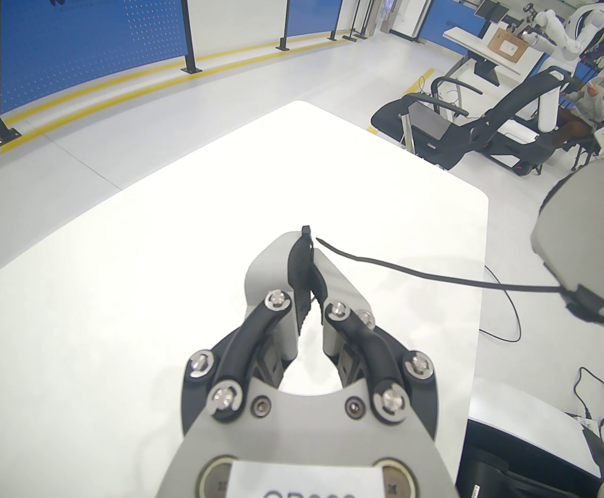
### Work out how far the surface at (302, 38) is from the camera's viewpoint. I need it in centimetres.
294.0 cm

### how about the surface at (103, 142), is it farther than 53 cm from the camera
yes

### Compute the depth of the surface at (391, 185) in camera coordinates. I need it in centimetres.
50.3 cm

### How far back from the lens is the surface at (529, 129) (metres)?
1.845 m

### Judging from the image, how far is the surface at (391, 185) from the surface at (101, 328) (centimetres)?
54.9 cm

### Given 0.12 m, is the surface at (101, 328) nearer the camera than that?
no

